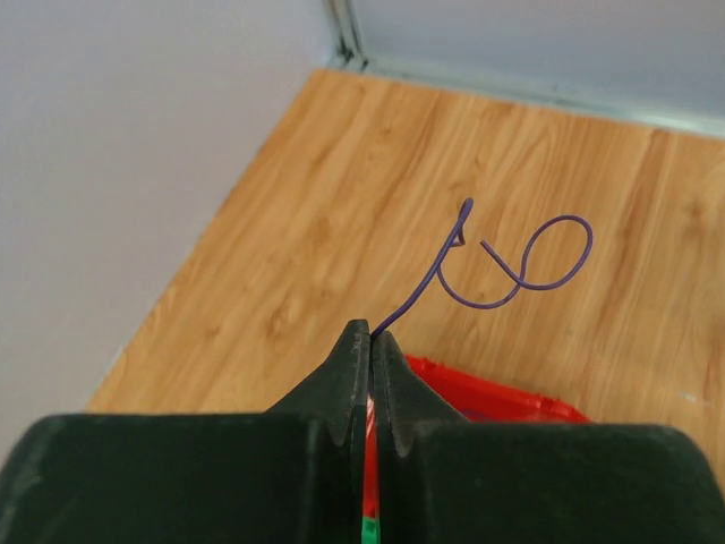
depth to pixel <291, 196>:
23 inches
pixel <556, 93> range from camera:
24 inches
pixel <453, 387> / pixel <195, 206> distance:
14 inches
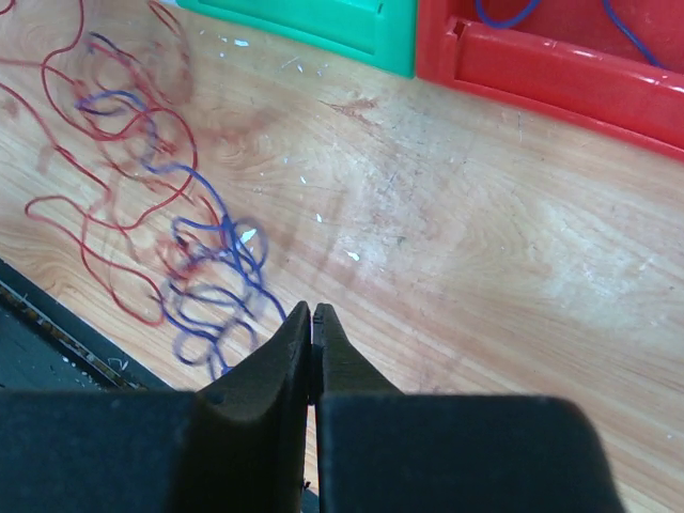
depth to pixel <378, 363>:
9 inches
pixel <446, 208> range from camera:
8 inches
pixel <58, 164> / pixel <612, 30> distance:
13 inches
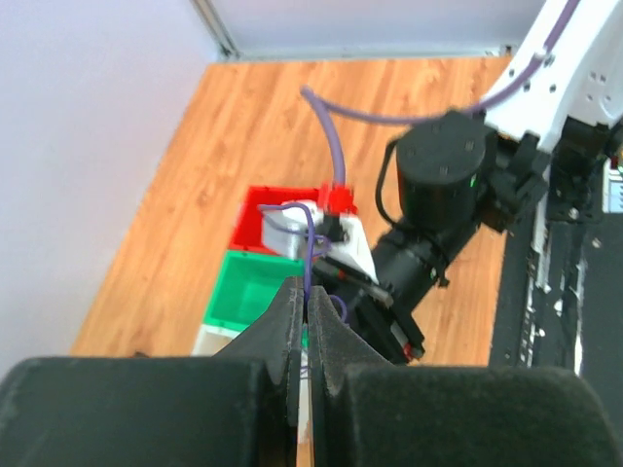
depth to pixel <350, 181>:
30 inches
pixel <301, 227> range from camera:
10 inches
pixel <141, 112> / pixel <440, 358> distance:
29 inches
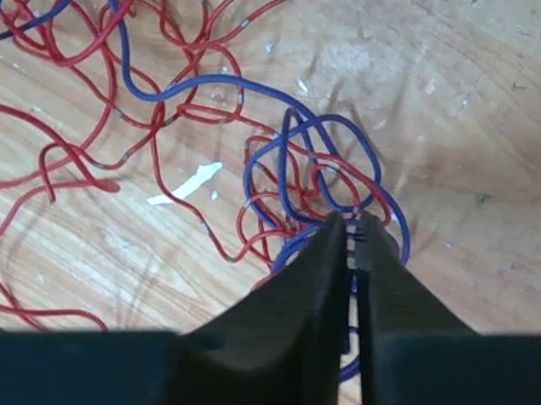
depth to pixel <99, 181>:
9 inches
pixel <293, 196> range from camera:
7 inches
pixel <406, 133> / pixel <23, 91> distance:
5 inches
